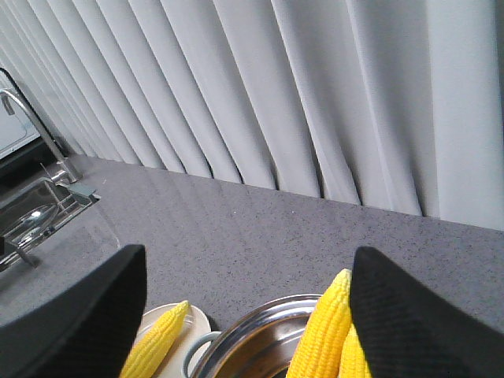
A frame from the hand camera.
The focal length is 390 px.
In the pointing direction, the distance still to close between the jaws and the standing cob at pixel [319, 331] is 20 cm.
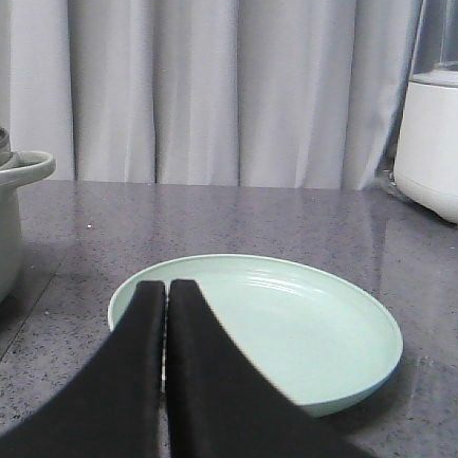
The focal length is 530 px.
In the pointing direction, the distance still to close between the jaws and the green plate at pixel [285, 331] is 22 cm.
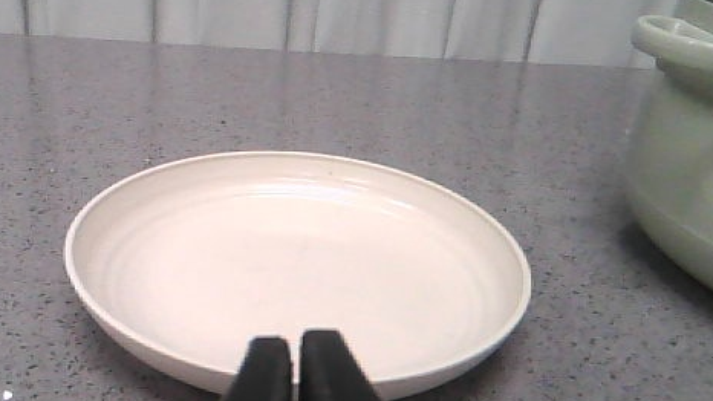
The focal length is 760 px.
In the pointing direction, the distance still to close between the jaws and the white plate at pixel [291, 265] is 21 cm.
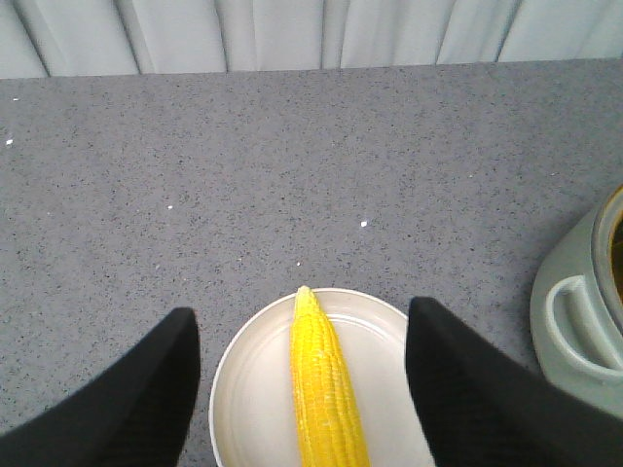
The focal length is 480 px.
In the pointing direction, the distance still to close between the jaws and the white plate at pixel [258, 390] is 23 cm.
